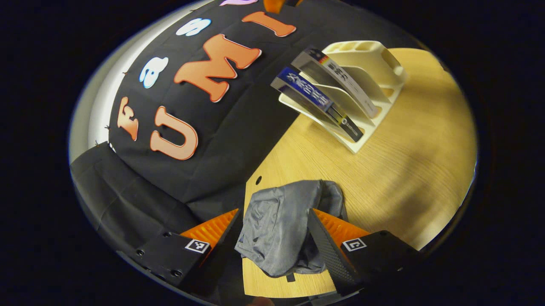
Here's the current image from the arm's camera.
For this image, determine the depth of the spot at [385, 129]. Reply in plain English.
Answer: Maybe 218 millimeters.
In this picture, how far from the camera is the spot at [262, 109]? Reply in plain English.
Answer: Roughly 650 millimeters from the viewpoint.
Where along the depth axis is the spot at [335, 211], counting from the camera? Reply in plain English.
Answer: Roughly 200 millimeters from the viewpoint.
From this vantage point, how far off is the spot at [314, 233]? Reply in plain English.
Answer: 107 millimeters, roughly.
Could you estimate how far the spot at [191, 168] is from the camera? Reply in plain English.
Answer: Approximately 758 millimeters.
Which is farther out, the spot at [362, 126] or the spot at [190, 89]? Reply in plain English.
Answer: It would be the spot at [190, 89].
